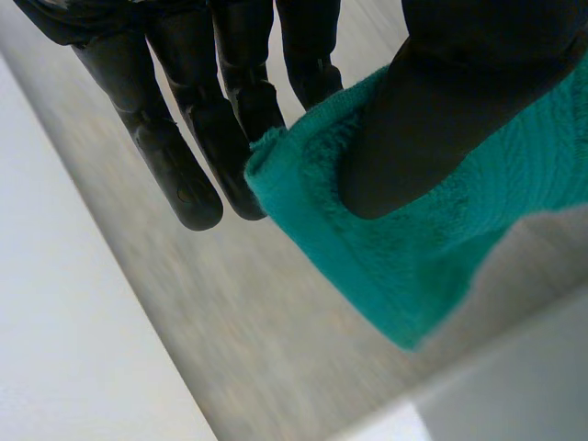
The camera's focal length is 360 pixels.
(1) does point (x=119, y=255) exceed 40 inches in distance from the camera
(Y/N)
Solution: N
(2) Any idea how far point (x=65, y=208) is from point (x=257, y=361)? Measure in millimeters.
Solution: 375 millimeters
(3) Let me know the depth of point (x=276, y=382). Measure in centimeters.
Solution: 55.9 centimeters
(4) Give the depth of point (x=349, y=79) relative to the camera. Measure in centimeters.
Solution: 57.7 centimeters
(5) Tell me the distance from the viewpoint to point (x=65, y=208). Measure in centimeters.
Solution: 54.0 centimeters
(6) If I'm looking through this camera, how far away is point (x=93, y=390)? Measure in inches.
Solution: 16.4 inches
